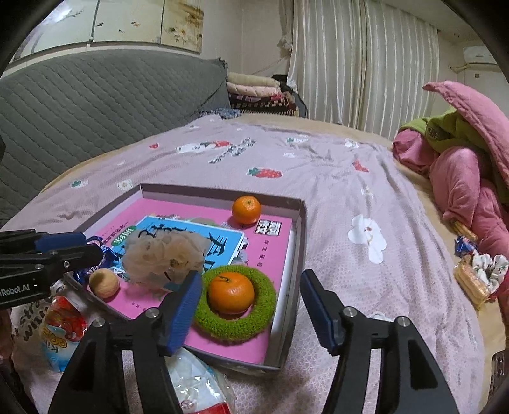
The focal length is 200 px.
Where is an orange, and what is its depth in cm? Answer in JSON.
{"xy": [230, 291], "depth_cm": 14.5}
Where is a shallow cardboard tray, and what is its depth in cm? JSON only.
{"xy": [292, 209], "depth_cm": 27.6}
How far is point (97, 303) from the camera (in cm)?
12.8
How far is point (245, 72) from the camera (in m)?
2.11
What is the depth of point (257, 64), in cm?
201.9
